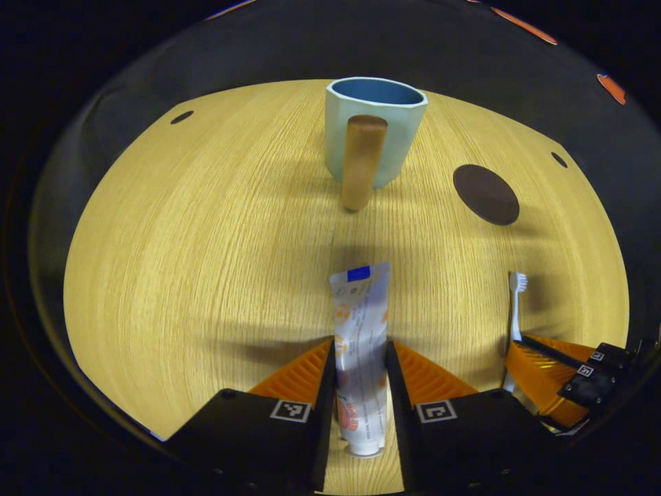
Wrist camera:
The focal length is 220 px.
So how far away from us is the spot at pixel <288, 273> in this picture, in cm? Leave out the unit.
17.0
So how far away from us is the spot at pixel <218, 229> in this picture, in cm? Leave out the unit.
18.9
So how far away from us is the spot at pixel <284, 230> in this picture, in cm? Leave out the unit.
18.5
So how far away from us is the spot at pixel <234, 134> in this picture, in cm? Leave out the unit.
25.0
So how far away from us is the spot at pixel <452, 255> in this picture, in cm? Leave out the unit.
17.2
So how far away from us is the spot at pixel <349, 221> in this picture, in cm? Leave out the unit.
18.7
